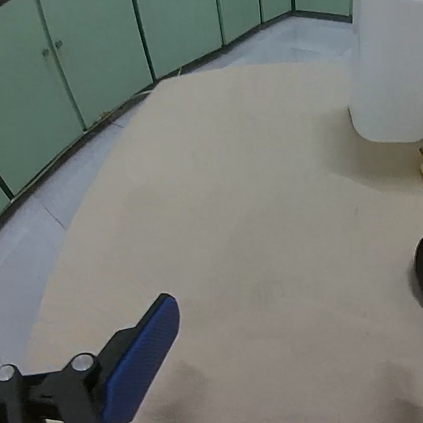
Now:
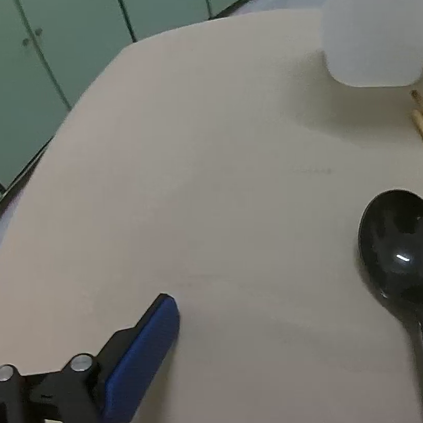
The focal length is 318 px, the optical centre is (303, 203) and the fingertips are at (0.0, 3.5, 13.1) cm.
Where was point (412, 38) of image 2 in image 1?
out of view
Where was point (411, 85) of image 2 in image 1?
[419, 141]
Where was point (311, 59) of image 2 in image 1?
[337, 114]
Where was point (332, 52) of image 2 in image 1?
[357, 113]
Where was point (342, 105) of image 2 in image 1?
[363, 157]
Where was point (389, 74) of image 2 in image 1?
[402, 132]
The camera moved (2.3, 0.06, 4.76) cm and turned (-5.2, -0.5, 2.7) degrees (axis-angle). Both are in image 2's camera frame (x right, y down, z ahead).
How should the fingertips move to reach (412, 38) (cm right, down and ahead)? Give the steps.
In image 1: out of view, so can't triangulate
Depth ≈ 15.9 cm
Right of the camera ≈ 6.3 cm
Down from the camera ≈ -9.6 cm
From the fingertips = (right, down, depth) - fingertips = (6.3, -9.6, 15.9) - (0.0, 3.5, 13.1) = (6.3, -13.1, 2.8) cm
Would closing now pinch that exact spot? no
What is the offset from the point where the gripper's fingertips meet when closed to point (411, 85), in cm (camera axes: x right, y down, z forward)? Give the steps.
In image 1: (419, 141)
Lens distortion: too large to triangulate
Depth ≈ 19.8 cm
Right of the camera ≈ 7.4 cm
Down from the camera ≈ -8.2 cm
From the fingertips = (right, down, depth) - fingertips = (7.4, -8.2, 19.8) - (0.0, 3.5, 13.1) = (7.4, -11.7, 6.7) cm
Would closing now pinch that exact spot? no
